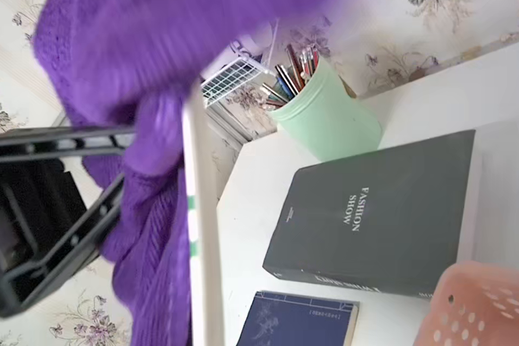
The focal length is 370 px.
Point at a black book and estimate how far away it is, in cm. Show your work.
Location: (375, 225)
Opposite edges: (363, 290), (378, 150)
Span in the image = √((378 - 363)² + (290 - 150)²) = 141 px
Physical span ≈ 17.9 cm
Distance from the camera = focal length · physical span / span in the image = 370 · 17.9 / 141 = 47.0 cm
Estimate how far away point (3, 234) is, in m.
0.140
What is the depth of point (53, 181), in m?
0.152
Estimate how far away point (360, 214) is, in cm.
46.8
